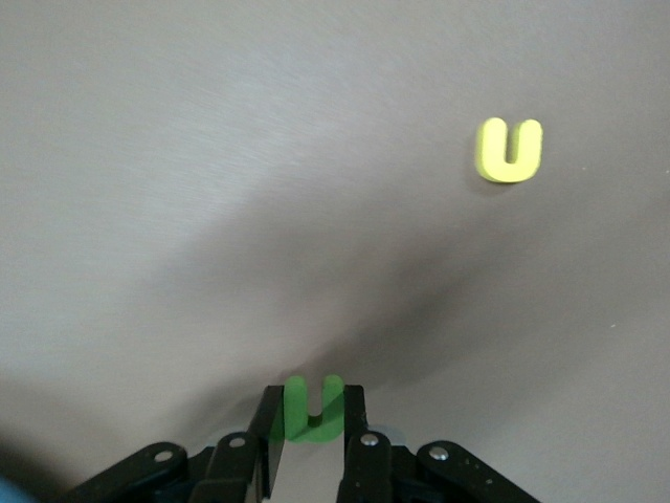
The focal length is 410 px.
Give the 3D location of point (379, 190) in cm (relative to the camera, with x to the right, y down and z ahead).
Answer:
(1.7, -2.7, 16.4)

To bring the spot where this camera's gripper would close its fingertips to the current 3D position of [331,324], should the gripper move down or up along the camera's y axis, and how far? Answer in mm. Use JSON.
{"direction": "up", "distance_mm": 34}

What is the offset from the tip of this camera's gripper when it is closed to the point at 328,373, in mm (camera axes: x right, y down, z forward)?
(6, -12, 9)

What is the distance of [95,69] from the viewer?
0.493ft

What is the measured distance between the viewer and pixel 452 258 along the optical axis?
6.68 inches

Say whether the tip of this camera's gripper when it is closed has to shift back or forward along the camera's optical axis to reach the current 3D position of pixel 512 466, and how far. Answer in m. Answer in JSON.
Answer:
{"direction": "forward", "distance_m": 0.021}

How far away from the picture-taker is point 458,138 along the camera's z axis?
6.42 inches

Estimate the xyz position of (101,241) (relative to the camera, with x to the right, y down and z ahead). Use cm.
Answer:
(-9.4, -0.6, 15.9)

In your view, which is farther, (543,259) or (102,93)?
(543,259)

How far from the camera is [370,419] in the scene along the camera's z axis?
0.177 meters

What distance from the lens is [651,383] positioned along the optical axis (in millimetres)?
184

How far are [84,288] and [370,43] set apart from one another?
148 millimetres

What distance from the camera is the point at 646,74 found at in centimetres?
16.5

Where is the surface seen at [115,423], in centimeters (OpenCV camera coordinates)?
(-9.4, 7.1, 17.0)

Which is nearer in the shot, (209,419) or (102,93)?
(102,93)

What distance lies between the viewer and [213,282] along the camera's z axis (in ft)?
0.539

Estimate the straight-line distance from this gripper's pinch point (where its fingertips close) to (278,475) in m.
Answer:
0.041

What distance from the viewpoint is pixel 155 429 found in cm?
17.1

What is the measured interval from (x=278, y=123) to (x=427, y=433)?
5.78 inches

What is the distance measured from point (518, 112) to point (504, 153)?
0.066ft

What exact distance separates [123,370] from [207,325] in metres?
0.040

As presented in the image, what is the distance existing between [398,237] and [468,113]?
57 mm

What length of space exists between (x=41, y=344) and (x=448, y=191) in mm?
177

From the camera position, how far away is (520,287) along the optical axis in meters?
0.174
